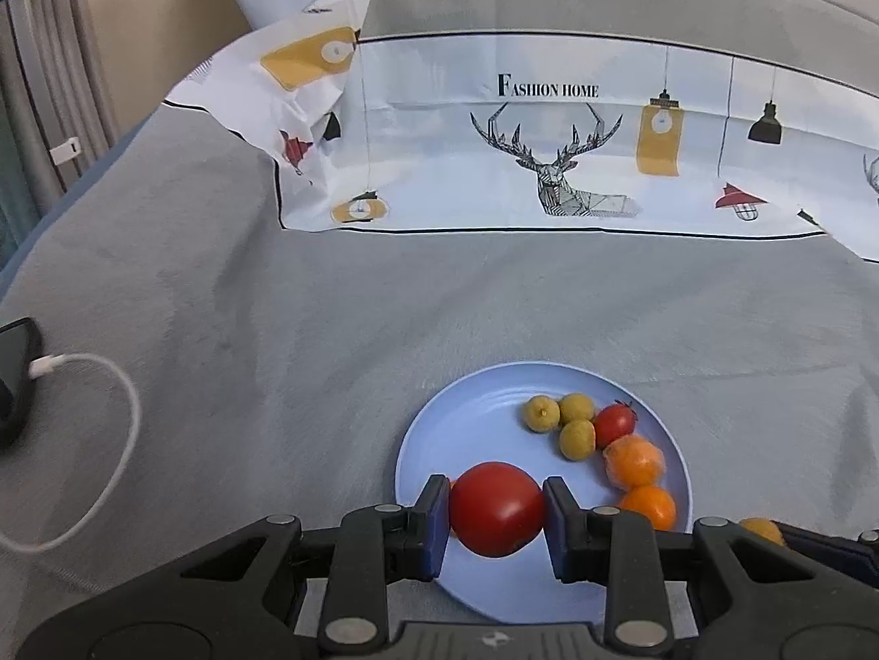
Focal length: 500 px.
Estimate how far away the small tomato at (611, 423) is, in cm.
36.4
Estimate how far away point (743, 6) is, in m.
0.452
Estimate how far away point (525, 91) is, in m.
0.533
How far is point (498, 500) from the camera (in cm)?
13.0
